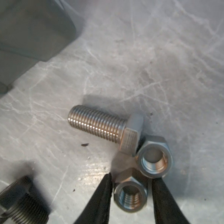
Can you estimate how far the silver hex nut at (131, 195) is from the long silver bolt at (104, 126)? Approx. 5.7 cm
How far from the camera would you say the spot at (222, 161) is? Approx. 8.0 cm
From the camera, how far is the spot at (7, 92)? Approx. 11.2 cm
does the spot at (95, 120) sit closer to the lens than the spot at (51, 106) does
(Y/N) Y
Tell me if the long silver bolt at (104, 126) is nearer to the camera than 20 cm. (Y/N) Y
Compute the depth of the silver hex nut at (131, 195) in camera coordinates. Approx. 9.7 cm
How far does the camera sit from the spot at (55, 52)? Approx. 9.3 cm
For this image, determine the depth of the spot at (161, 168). Approx. 8.3 cm
